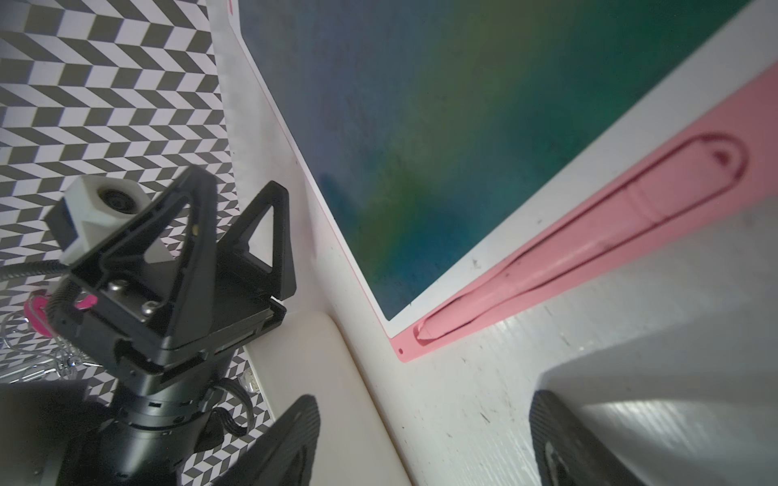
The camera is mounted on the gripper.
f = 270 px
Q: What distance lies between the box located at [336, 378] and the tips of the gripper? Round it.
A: 6 in, roughly.
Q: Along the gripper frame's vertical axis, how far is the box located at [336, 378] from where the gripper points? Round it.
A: The gripper should go 4 in down.
